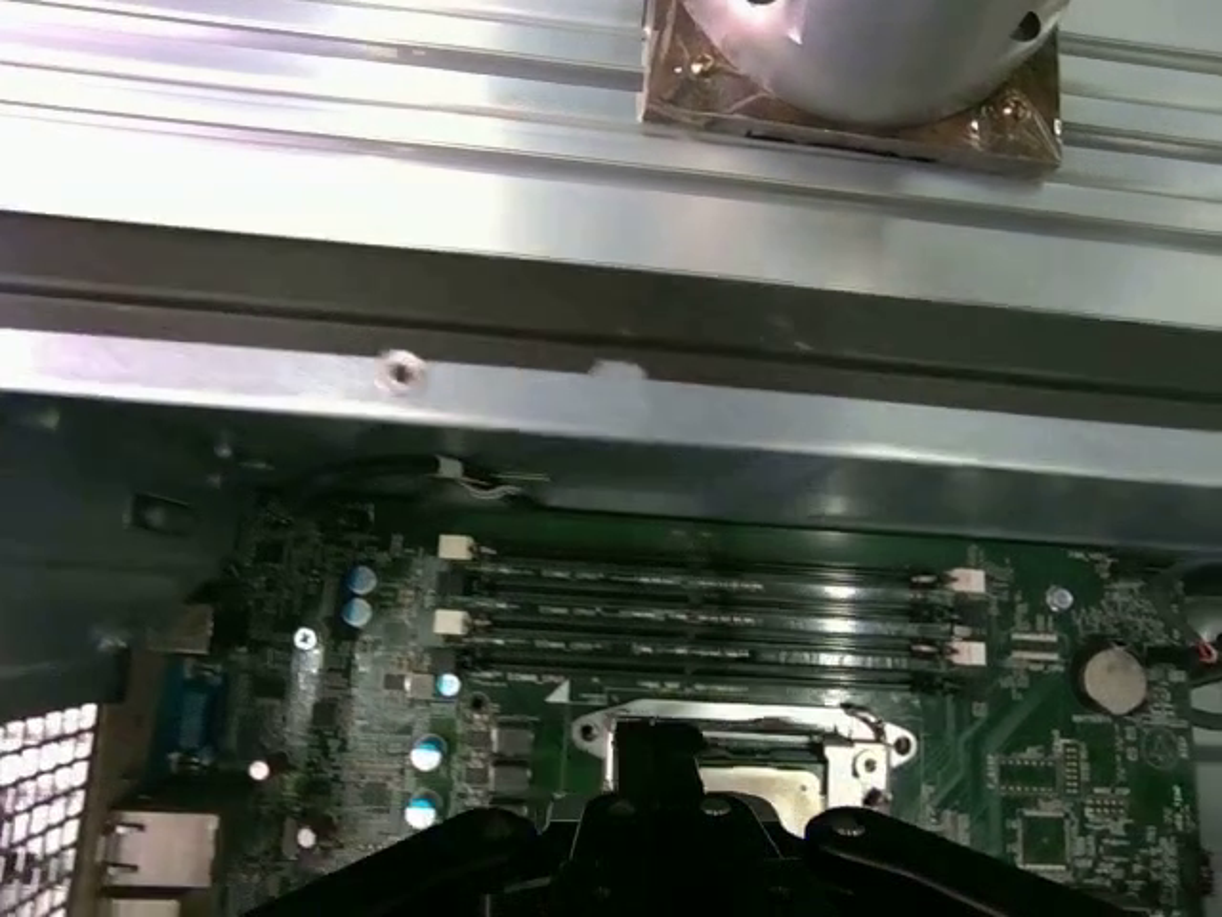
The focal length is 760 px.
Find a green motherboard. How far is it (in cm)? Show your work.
Pixel: (422, 667)
Edges: (224, 705), (1188, 709)
Span in the image = √((1188 - 224)² + (709 - 705)²) = 964 px
Actual span ≈ 29.2 cm
Distance from the camera = focal length · actual span / span in the image = 760 · 29.2 / 964 = 23.0 cm
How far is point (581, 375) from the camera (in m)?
0.081
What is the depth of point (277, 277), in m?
0.079
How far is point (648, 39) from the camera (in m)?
0.280
